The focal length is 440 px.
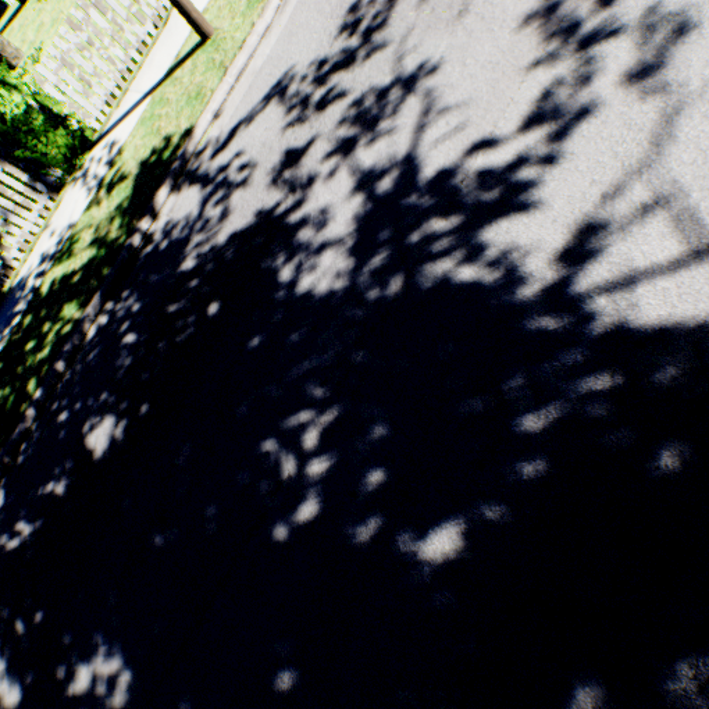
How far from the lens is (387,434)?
346 centimetres

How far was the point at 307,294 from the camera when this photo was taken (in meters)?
4.37

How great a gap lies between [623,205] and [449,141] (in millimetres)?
1638

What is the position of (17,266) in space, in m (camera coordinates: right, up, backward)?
(-6.55, 1.70, -8.33)

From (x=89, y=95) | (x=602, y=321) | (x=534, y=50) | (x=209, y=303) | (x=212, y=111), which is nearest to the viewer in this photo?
(x=602, y=321)

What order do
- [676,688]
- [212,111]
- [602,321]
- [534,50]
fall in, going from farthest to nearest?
[212,111], [534,50], [602,321], [676,688]

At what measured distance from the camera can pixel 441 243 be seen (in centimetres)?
379

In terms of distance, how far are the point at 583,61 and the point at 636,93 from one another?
58 centimetres

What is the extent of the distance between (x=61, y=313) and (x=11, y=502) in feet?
9.20

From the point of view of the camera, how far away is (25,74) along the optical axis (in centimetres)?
1302

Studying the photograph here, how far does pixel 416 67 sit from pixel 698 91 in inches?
99.8

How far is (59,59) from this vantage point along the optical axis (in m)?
7.61

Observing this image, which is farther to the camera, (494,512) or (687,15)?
(687,15)

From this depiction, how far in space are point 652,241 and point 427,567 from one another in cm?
261

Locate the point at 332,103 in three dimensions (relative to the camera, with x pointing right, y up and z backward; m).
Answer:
(-0.26, 2.88, -5.16)

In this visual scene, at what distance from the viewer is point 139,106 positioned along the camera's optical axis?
25.4ft

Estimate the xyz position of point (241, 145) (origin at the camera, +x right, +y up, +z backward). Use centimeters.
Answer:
(-151, 276, -587)

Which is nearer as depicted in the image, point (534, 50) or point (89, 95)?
point (534, 50)

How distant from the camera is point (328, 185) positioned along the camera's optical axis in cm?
473

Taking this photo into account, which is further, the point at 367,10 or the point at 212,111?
the point at 212,111

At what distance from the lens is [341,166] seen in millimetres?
4736

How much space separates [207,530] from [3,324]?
6.57 meters

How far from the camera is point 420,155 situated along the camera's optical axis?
13.9ft
